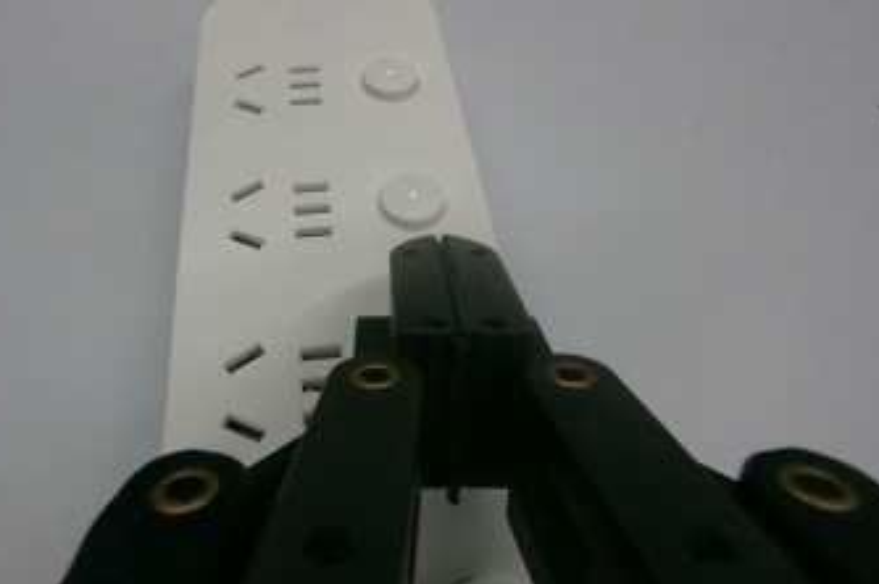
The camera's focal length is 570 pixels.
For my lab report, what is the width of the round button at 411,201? Close to 1.4 cm.
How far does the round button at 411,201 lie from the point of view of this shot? About 12.5 cm.
